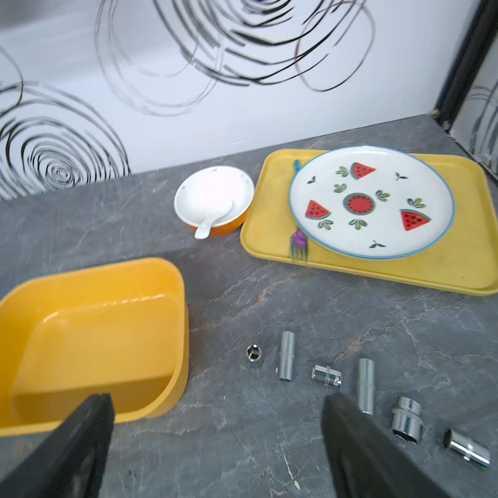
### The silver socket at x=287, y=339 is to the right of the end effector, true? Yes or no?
yes

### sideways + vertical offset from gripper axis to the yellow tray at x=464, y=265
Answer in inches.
right by 11.4 inches, then down by 3.0 inches

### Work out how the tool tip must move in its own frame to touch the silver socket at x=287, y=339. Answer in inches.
right by 3.0 inches, then down by 5.2 inches, then forward by 6.7 inches

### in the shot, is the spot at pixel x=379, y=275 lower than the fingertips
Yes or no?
no

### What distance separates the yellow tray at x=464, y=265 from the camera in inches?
about 12.9 inches

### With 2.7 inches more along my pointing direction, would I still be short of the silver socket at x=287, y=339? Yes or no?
yes

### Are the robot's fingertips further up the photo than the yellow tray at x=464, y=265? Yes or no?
no

